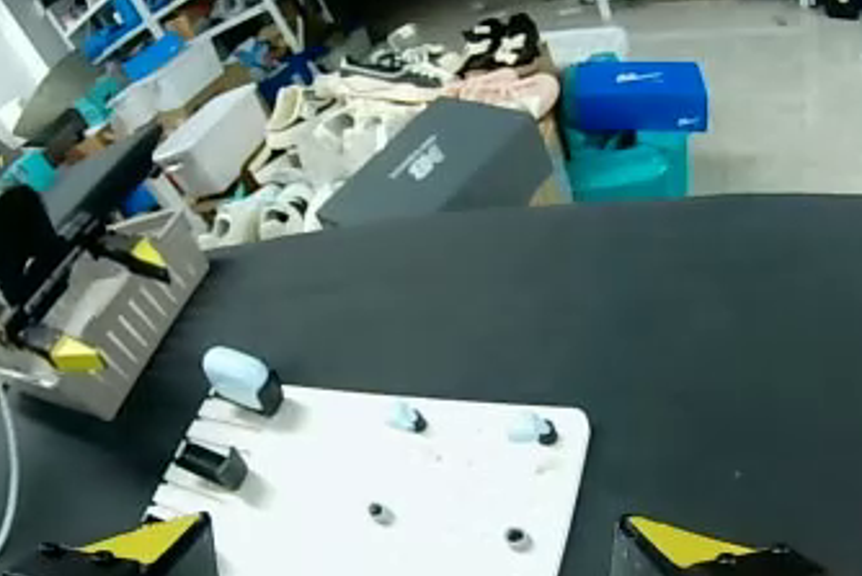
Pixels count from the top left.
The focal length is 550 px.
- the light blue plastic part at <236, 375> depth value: 35 cm
